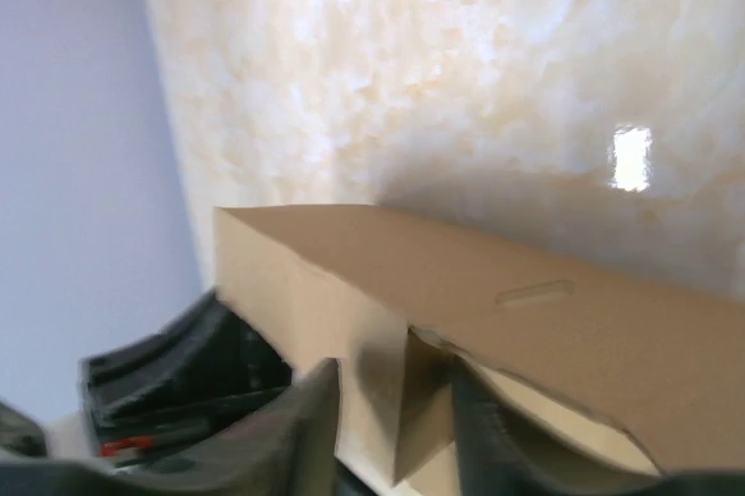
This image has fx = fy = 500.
**Question:** I need the distance from the fingertips to the box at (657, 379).
A. 7 cm
B. 3 cm
C. 1 cm
**Answer:** A.

